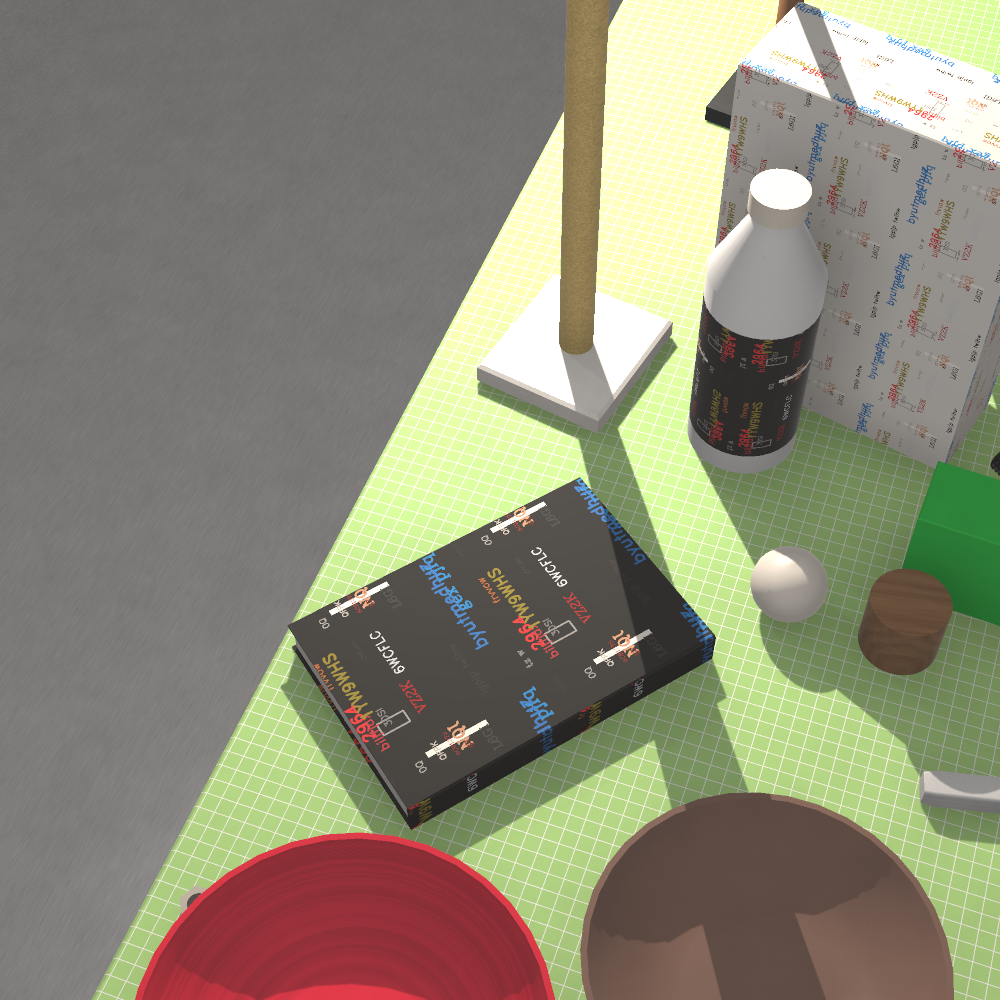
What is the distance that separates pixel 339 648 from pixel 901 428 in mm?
340

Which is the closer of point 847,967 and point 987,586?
point 847,967

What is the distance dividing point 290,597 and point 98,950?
42.5 cm

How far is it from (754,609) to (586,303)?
0.20m

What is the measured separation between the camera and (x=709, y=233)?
3.349 ft

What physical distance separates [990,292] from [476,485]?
295 mm

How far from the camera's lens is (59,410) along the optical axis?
6.219 feet

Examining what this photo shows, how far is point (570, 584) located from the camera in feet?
2.71

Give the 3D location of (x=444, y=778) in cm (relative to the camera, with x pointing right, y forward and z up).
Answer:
(-2.7, 75.8, -13.3)

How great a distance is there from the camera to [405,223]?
82.33 inches

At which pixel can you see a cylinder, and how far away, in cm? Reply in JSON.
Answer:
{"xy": [904, 621], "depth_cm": 79.1}

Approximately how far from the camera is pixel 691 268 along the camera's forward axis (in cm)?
100.1

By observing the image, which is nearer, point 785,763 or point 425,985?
point 425,985

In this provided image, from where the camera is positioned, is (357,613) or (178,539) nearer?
(357,613)

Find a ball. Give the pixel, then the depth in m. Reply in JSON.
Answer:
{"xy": [789, 584], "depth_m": 0.806}

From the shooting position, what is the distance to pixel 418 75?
2.29m

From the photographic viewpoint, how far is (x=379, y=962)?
71.9 centimetres

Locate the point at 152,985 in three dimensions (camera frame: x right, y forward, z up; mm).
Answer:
(-149, 680, -209)

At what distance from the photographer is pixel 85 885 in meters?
1.52
